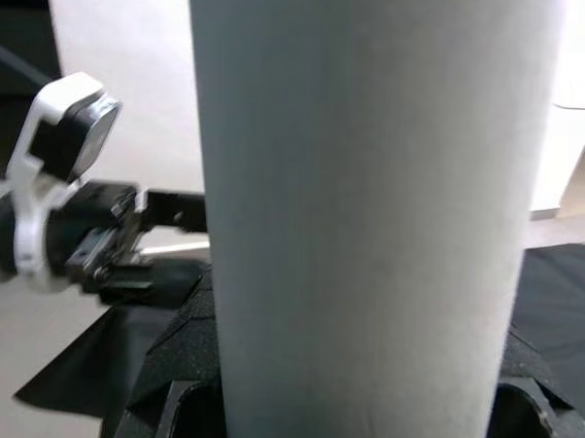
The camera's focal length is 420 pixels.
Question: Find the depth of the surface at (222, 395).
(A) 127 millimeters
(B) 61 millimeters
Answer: B

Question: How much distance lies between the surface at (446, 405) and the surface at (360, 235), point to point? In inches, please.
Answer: 1.1 inches

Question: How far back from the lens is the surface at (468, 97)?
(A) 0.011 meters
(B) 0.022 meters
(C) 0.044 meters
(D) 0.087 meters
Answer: C

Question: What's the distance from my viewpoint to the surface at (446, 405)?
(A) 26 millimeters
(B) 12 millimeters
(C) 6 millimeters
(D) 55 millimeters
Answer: D

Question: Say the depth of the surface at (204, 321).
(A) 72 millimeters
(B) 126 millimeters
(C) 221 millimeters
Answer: A

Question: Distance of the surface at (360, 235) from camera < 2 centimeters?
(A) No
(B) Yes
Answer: A

